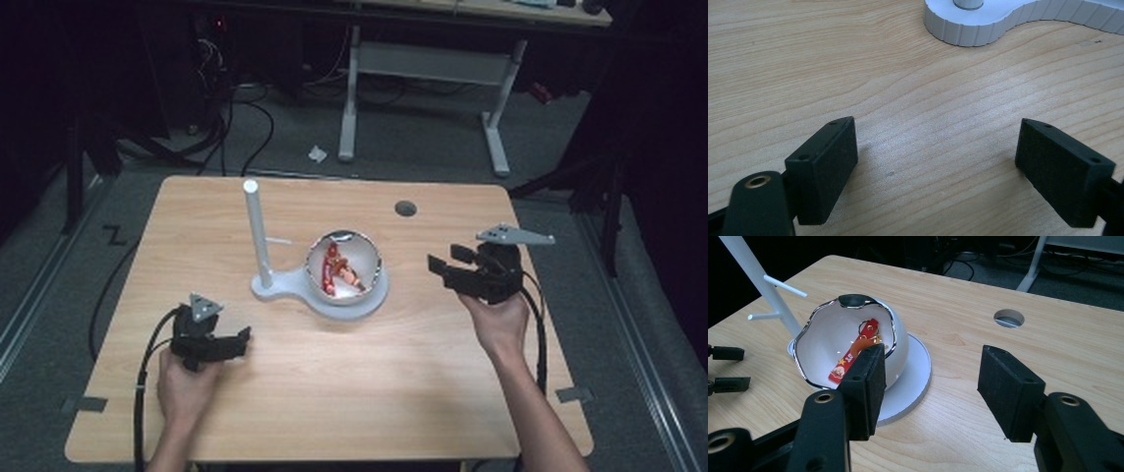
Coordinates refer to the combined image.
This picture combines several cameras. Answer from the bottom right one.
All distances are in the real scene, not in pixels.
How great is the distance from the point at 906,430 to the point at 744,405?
0.25m

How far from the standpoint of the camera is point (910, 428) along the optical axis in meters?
0.26

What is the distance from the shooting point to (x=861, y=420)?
7.4 centimetres

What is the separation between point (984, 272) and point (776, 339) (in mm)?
1517

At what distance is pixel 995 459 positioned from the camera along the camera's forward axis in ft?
0.74

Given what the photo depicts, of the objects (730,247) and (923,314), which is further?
(923,314)

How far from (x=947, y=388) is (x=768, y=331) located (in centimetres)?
37.5

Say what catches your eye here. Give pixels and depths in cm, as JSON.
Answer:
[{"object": "red strap", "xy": [843, 364], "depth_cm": 29.6}]

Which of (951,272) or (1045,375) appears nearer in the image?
(1045,375)

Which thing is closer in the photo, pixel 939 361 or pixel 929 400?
pixel 929 400

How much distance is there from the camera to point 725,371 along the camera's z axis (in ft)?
1.20

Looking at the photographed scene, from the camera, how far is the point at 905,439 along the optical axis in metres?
0.25

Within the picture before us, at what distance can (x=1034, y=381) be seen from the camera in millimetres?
71

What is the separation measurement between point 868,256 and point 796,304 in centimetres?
106.0

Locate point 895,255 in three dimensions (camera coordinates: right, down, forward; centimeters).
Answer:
(-12.5, -62.4, 134.7)

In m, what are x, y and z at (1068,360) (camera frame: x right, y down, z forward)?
(0.215, 0.009, 0.297)

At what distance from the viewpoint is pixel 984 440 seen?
0.24 metres

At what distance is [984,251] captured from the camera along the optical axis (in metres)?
1.50
